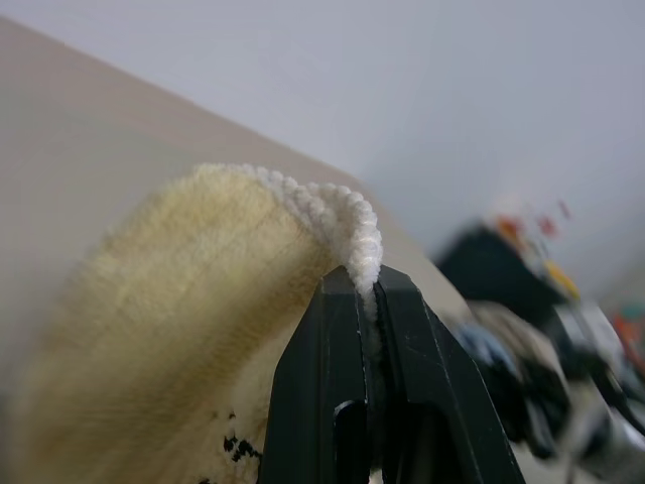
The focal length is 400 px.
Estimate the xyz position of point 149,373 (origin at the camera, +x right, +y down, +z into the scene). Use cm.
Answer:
(-4.9, 3.7, 11.1)

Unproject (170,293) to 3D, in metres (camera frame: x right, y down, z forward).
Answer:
(-0.044, 0.015, 0.116)

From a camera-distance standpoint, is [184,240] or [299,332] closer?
[299,332]

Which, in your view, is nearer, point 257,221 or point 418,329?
point 418,329

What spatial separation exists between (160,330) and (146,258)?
2.2 cm

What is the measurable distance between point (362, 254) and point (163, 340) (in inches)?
2.56

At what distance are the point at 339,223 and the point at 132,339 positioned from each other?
2.67 inches

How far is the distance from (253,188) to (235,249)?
0.063 feet

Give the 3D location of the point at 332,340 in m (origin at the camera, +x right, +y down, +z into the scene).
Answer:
(0.002, 0.016, 0.067)

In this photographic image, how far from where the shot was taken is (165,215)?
120mm

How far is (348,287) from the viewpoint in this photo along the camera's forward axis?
0.260 feet

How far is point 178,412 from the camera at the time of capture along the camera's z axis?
109 millimetres

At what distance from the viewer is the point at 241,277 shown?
116 millimetres

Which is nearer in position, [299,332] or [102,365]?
[299,332]

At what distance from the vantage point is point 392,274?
85 millimetres

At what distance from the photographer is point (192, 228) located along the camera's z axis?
120mm

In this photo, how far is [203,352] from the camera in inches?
4.43

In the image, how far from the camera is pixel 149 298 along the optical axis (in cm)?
11.5

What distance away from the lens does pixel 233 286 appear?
0.116 metres

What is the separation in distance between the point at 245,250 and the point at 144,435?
0.191ft

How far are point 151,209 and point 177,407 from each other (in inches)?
2.32
